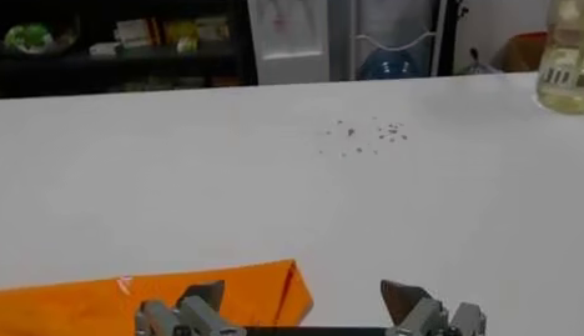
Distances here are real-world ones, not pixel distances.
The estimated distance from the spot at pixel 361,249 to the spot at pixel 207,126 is 31.5 cm.
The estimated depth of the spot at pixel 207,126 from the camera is 59.9 cm.
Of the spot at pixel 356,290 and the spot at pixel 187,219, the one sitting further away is the spot at pixel 187,219.
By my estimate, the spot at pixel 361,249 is 38.7 cm from the camera.
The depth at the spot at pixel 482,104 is 58.1 cm.
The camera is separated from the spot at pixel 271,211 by 44.1 cm.
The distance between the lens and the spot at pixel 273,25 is 163.6 cm.
